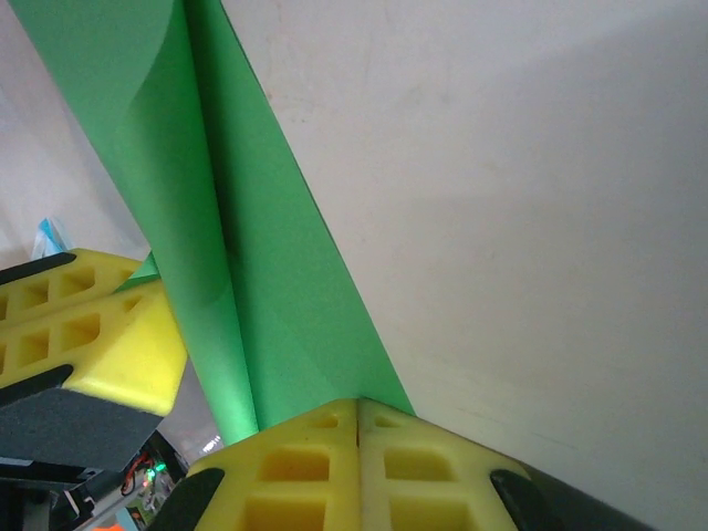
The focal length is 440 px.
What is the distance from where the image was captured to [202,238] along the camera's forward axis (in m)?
0.093

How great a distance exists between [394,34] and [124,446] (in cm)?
14.0

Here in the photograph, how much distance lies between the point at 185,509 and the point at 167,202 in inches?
2.11

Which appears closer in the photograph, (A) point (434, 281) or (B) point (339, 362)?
(A) point (434, 281)

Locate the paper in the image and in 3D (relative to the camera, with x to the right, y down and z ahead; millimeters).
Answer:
(276, 288), at (-17, 5, 96)

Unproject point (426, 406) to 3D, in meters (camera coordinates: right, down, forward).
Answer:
(0.013, 0.025, 0.077)

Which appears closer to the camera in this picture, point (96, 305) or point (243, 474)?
point (243, 474)

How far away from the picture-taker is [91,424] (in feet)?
0.391

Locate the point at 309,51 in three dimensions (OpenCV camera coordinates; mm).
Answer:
(-6, -30, 61)

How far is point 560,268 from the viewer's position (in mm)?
48

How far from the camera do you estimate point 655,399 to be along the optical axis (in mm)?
46

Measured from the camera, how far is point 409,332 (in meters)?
0.071

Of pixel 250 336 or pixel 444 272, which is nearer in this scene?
pixel 444 272

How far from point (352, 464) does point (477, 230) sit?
1.55 inches

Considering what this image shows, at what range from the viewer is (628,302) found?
0.044 meters

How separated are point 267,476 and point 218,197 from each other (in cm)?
5.8

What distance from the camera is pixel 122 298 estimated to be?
0.124 meters

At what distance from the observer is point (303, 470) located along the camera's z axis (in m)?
0.073
